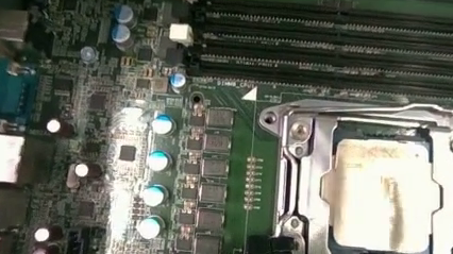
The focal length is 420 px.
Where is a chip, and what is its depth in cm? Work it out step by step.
Pixel: (219, 117)
Edge pixels: (206, 117), (233, 117)
Span in the image = 233 - 206 = 27 px
Physical span ≈ 1.1 cm
Distance from the camera = focal length × physical span / span in the image = 420 × 1.1 / 27 = 17.1 cm
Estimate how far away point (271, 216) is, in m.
0.174
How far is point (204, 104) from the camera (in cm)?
18.3
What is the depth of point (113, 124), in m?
0.180
